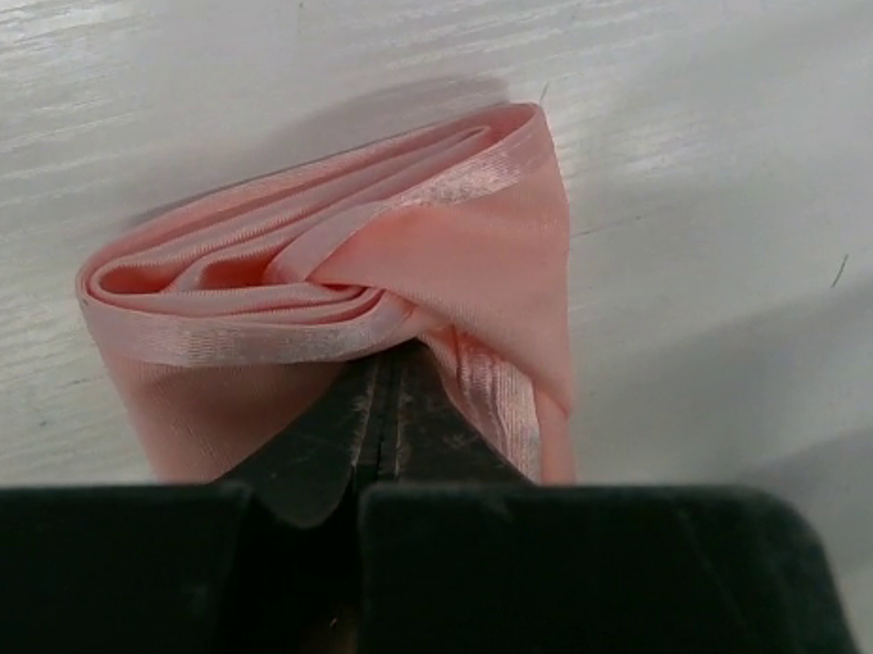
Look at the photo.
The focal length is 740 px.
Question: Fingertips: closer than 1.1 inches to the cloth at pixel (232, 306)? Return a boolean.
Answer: False

